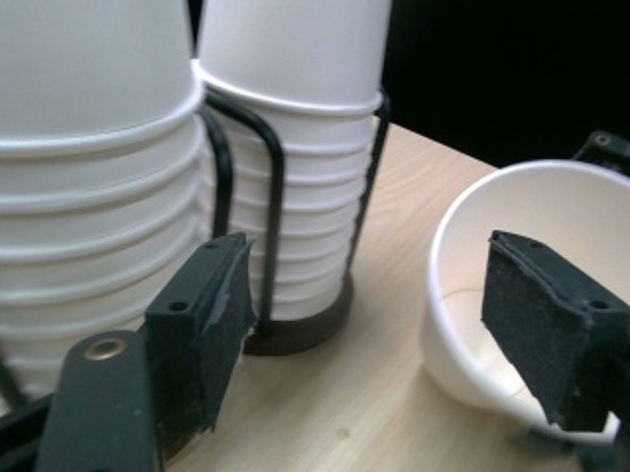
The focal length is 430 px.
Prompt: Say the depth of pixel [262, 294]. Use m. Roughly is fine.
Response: 0.21 m.

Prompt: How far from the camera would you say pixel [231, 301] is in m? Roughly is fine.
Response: 0.09 m.

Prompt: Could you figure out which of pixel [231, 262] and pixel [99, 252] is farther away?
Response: Pixel [99, 252].

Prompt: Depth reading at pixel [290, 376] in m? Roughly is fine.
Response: 0.22 m.

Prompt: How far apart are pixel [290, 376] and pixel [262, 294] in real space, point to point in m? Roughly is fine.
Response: 0.05 m.

